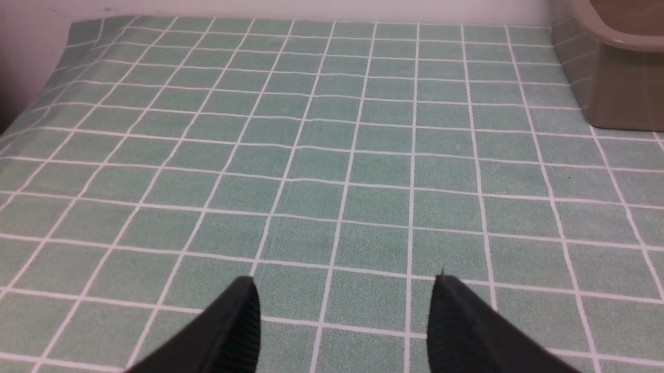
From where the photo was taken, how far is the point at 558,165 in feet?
1.17

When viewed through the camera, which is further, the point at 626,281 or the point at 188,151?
the point at 188,151

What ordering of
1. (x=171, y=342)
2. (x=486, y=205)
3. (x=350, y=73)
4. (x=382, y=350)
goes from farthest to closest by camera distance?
(x=350, y=73), (x=486, y=205), (x=382, y=350), (x=171, y=342)

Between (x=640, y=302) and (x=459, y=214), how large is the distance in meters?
0.11

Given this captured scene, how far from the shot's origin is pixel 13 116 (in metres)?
0.73

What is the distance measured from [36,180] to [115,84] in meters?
0.14

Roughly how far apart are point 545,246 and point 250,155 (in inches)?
8.81

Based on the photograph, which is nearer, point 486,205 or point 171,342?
point 171,342

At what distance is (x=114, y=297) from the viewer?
27.8cm

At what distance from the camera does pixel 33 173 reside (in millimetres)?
362

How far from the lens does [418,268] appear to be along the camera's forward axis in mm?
289

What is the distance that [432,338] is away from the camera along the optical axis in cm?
11.4

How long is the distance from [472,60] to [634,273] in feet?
0.88

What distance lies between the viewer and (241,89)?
0.45m

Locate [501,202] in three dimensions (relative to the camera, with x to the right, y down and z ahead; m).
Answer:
(0.118, 0.007, 0.329)

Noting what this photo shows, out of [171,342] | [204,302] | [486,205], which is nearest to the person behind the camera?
[171,342]

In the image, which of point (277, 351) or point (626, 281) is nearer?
point (277, 351)

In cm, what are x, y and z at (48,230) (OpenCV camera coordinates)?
(-19.3, 2.6, 31.8)

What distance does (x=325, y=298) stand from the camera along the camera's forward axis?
10.80 inches

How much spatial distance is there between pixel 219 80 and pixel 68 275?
24.1 centimetres

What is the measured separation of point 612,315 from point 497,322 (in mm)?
216

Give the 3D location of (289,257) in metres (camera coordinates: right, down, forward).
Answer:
(-0.028, 0.042, 0.297)

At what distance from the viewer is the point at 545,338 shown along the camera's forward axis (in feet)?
0.83
